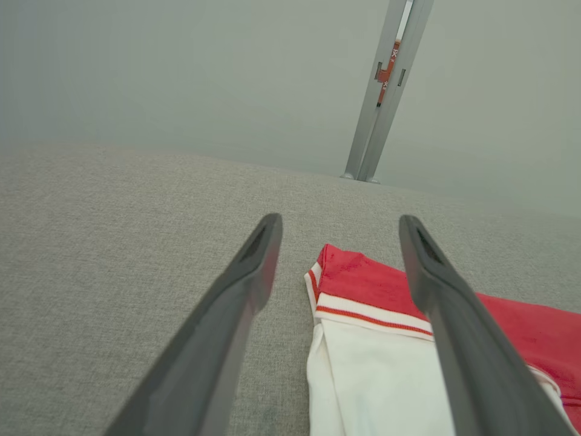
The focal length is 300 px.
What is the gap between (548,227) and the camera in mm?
387

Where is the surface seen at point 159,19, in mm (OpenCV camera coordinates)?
(-247, -378, 566)

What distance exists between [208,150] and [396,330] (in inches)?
24.87

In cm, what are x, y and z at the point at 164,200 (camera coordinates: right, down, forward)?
(-12.3, -1.8, 30.7)

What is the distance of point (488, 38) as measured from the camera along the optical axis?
0.530 meters

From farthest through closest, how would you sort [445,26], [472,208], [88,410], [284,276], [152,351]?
[445,26] → [472,208] → [284,276] → [152,351] → [88,410]

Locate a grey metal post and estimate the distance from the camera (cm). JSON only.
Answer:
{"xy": [392, 91], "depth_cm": 60.6}

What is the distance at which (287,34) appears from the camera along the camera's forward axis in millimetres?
563

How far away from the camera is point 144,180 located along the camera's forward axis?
335 mm

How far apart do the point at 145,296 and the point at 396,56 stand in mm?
616

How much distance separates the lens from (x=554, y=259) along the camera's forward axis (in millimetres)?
310

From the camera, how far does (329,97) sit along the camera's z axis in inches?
24.61

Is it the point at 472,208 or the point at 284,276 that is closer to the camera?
the point at 284,276

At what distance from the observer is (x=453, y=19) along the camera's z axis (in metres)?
0.519

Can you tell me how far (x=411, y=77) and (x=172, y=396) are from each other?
2.257 ft

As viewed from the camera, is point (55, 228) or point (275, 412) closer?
point (275, 412)

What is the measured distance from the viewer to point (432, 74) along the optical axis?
1.900ft

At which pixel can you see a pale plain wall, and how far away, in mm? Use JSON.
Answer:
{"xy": [123, 73], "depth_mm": 629}

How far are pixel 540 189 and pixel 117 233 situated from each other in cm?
95.4
